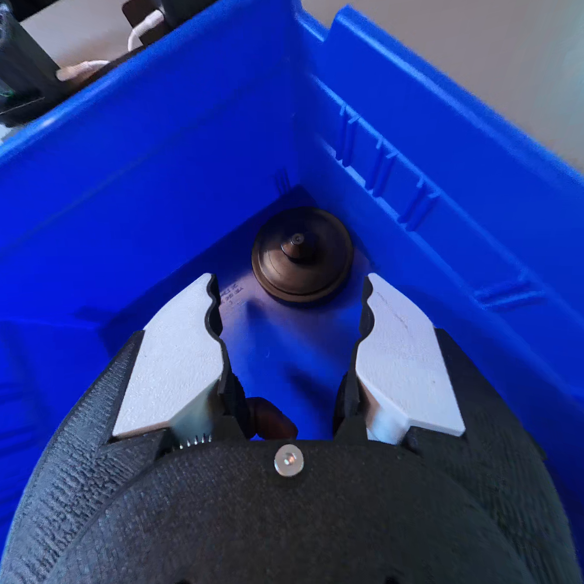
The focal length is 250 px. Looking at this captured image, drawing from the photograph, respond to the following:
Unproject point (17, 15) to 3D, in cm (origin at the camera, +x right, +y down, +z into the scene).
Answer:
(-117.8, -118.4, 105.1)

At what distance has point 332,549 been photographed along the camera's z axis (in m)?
0.039

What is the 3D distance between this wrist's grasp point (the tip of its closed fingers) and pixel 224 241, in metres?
0.069

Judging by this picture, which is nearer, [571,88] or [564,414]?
[564,414]

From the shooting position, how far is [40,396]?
124mm

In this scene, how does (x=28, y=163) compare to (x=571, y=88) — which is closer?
(x=28, y=163)

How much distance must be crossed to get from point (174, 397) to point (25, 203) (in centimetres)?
10.3

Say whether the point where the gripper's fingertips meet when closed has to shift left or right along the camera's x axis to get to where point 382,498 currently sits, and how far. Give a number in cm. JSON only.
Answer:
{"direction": "right", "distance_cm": 1.7}

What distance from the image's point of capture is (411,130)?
84 mm

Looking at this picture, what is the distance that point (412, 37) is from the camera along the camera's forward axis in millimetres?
205

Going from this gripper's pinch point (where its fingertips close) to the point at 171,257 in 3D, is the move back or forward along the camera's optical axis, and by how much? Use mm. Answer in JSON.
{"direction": "forward", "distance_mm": 25}

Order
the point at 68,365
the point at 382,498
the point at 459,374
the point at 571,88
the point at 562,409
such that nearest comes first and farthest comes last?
the point at 382,498, the point at 459,374, the point at 562,409, the point at 68,365, the point at 571,88

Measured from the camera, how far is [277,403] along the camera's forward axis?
15.1cm

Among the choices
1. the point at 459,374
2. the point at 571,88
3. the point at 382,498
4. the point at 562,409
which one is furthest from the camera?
the point at 571,88

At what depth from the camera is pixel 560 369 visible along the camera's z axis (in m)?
0.088

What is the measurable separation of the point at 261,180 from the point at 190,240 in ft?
0.206

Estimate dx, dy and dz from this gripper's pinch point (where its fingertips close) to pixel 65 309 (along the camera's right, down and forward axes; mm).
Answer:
(-138, 20, 6)

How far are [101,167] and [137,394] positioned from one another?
9.6 cm

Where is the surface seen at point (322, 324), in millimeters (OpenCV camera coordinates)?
(20, 21, 158)

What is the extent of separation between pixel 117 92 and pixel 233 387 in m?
0.112

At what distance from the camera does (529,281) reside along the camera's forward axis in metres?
0.080

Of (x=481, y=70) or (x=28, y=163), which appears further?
(x=481, y=70)

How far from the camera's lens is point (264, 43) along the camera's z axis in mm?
103

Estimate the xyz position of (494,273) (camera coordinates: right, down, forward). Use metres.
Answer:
(0.074, -0.007, 0.089)

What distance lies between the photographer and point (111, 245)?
135mm

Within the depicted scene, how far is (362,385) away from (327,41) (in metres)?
0.122

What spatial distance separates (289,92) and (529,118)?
17.9 cm
